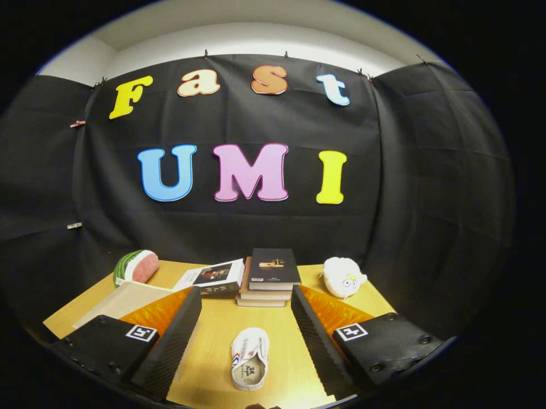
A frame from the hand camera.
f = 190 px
<question>How far do you reckon the black cloth wall at <245, 227> is from the lighter book at <214, 278> in millimetres?</question>
<answer>approx. 406 millimetres</answer>
<question>Can you tell how far the white plush toy at <343, 277> is from the camera in millimetres?</question>
<answer>approx. 585 millimetres</answer>
<question>is the black cloth wall at <245, 227> closer than 2000 millimetres to the camera</question>
<answer>yes</answer>
<question>how far between pixel <273, 180> and the white plush toy at <343, 277>
(Unit: millimetres)</question>
<answer>approx. 603 millimetres</answer>
<question>Between the pale flat board at <125, 301> and pixel <352, 284>, how much farther out is the latter in millimetres?</question>
<answer>approx. 261 millimetres</answer>
